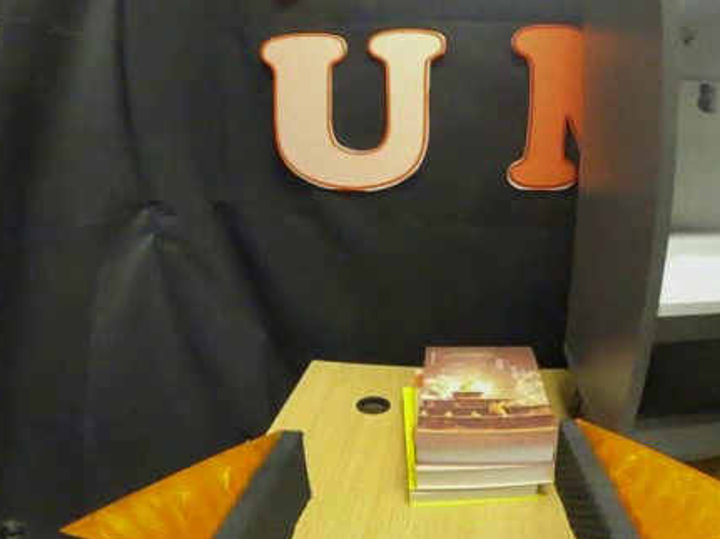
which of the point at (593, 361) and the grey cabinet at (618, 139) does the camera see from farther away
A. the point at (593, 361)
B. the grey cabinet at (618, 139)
A.
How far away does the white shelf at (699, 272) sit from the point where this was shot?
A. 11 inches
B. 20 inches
B.
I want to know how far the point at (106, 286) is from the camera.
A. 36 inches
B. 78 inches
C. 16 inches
A.
